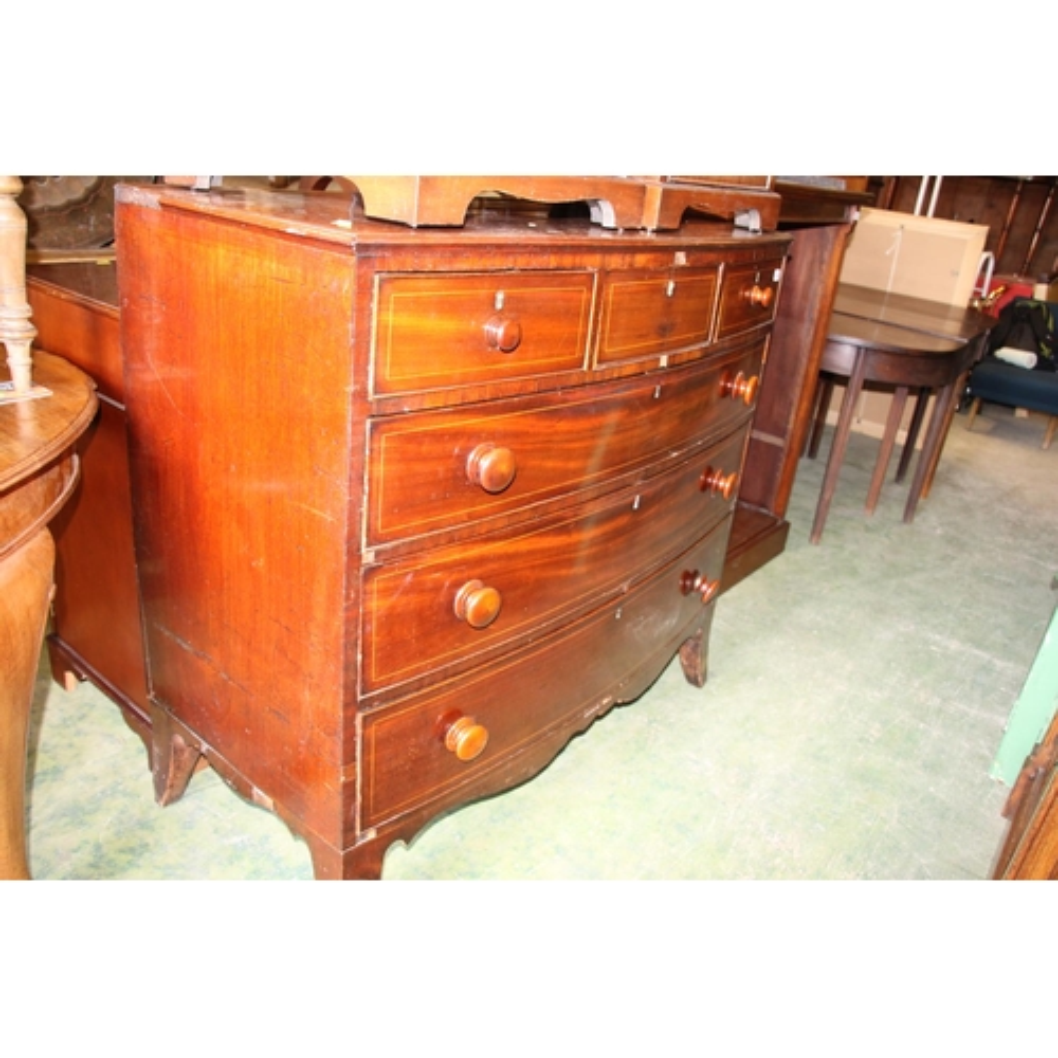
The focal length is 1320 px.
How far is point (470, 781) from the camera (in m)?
2.444
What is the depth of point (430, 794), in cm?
236.1
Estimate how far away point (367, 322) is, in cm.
191.6
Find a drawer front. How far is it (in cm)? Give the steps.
Position in the image: (544, 445)
Endpoints: (371, 491), (756, 386)
Apparent size = sqrt((756 - 371)^2 + (491 - 386)^2) = 399 px
Real size: about 68.0 cm
Depth = focal length * real size / apparent size = 1320 * 68.0 / 399 = 225.0 cm
